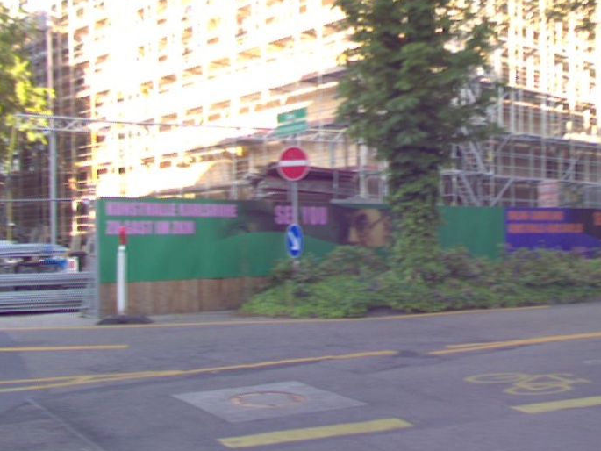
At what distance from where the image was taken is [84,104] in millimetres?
53715

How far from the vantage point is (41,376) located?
9.10 meters

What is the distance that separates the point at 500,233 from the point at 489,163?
21.1 m

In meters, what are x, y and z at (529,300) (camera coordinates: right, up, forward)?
(4.39, -1.39, 16.45)

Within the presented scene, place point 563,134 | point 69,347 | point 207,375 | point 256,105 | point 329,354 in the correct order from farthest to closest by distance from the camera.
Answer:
point 563,134 > point 256,105 > point 69,347 > point 329,354 > point 207,375

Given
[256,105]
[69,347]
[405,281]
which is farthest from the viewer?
[256,105]

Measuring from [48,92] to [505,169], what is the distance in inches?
1112

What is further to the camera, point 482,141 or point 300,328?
point 482,141

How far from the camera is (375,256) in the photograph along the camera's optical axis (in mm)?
17335

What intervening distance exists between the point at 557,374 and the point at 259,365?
321 centimetres

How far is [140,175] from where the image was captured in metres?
51.1

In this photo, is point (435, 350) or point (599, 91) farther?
point (599, 91)

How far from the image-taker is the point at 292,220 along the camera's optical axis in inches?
700

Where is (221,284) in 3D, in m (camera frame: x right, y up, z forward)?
(-1.47, -1.10, 16.67)

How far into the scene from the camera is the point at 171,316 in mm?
15860

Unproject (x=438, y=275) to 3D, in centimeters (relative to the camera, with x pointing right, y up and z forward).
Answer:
(251, -89, 1566)

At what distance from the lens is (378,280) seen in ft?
50.2

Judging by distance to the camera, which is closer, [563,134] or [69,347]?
[69,347]

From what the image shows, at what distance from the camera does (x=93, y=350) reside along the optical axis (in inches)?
434

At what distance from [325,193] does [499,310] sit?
5.86 metres

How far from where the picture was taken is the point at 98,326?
14022mm

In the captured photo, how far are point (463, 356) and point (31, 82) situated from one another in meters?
46.2

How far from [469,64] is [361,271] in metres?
4.19
